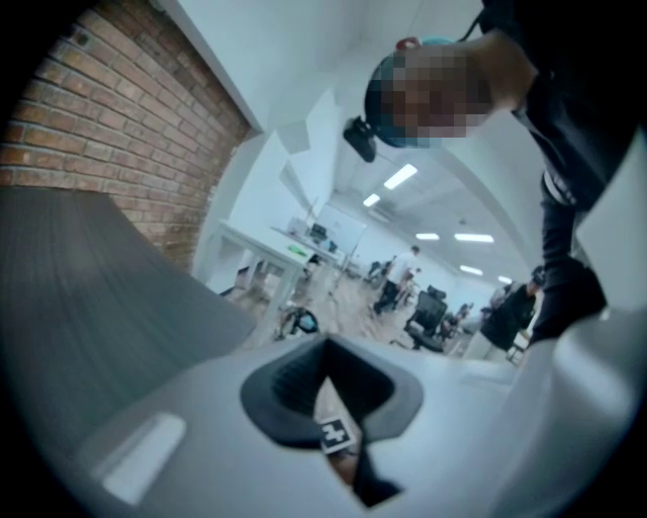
Can you tell how far the spot at pixel (261, 162) is from the camera? Roughly is fine. Answer in a sentence.
=> The distance between the camera and the spot at pixel (261, 162) comes out to 0.9 metres.
Estimate the distance from the camera to the spot at pixel (345, 295). Roughly is fine. Answer in a sentence.
=> In this image, the depth of the spot at pixel (345, 295) is roughly 3.2 metres.
Depth to the spot at pixel (409, 155), please. Roughly is fine. Answer in a sentence.
=> The camera sees the spot at pixel (409, 155) at a depth of 2.3 metres.
Range to the spot at pixel (333, 259)? Roughly is fine. Answer in a sentence.
=> The spot at pixel (333, 259) sits 2.2 metres from the camera.
What distance is the spot at pixel (320, 166) from the camera at? Roughly is fine. Answer in a sentence.
=> The spot at pixel (320, 166) lies at roughly 2.4 metres from the camera.
Could you estimate how far the spot at pixel (332, 394) is from the camera? Roughly is fine. Answer in a sentence.
=> Seen from the camera, the spot at pixel (332, 394) lies at a depth of 0.9 metres.
